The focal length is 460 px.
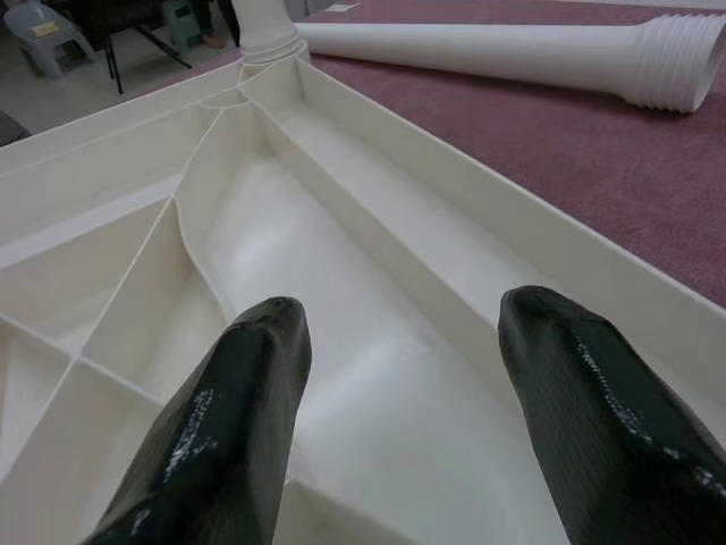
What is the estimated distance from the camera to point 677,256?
18.5 centimetres

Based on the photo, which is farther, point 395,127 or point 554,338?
point 395,127

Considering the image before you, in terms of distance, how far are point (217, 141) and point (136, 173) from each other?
3.01 inches

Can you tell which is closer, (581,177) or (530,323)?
(530,323)

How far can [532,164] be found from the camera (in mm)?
255

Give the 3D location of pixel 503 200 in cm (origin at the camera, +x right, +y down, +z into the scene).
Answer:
(5.4, -2.8, 18.4)

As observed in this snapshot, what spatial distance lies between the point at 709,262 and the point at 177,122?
1.027 ft

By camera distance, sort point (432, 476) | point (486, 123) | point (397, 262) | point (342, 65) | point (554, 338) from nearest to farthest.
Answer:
point (554, 338), point (432, 476), point (397, 262), point (486, 123), point (342, 65)

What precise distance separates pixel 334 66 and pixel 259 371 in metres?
0.423

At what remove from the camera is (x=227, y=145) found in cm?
29.0

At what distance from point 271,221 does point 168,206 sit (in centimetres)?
5.0

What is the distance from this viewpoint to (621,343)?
0.225ft

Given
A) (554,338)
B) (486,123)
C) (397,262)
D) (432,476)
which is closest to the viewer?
(554,338)

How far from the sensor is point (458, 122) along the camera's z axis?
30.7cm

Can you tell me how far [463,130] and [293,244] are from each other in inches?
5.68

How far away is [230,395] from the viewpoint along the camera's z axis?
0.064 metres

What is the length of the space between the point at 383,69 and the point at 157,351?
31.6cm

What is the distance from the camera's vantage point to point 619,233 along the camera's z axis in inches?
7.93

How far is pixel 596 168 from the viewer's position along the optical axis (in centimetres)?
24.0

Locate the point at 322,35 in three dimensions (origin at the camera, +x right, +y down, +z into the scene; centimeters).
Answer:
(-4.3, -22.3, 43.6)

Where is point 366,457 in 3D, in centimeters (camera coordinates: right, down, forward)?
(0.0, 5.7, 14.2)

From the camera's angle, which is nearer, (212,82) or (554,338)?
(554,338)

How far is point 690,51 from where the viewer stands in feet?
0.764
